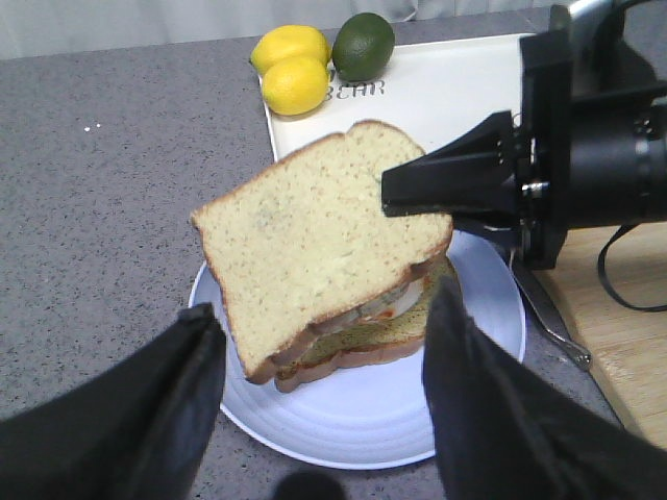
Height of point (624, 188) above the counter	16 cm
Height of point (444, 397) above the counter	21 cm
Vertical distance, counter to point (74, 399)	24 cm
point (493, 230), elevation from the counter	12 cm
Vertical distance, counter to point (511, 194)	15 cm
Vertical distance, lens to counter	31 cm
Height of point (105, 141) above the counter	0 cm
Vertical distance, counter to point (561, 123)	19 cm
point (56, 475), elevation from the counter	25 cm
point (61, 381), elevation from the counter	0 cm
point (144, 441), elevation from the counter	24 cm
